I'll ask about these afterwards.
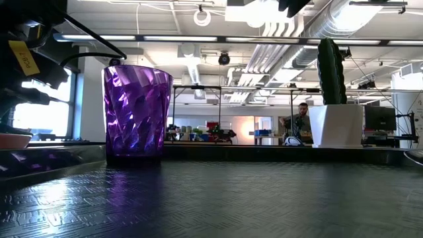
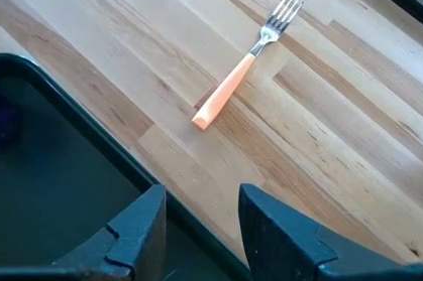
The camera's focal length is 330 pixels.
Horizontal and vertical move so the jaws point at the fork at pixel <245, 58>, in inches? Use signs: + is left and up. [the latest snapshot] -3.0, +0.5
